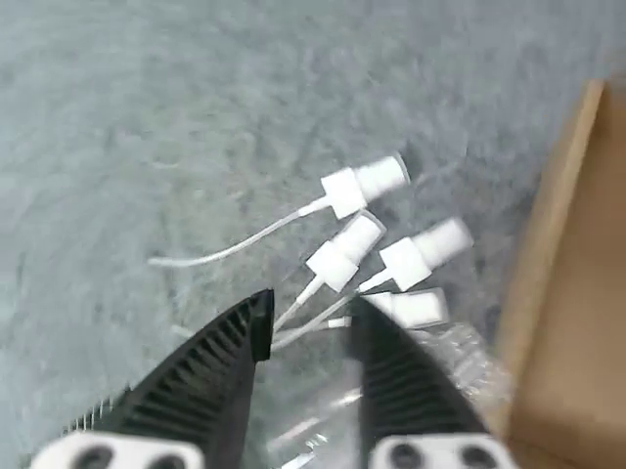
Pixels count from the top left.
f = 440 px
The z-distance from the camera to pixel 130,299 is 274 mm.
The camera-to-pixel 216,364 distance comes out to 100 mm.
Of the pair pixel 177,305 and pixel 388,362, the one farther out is pixel 177,305.
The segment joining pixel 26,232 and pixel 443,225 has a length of 275 mm.
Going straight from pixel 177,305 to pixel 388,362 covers 193 mm.
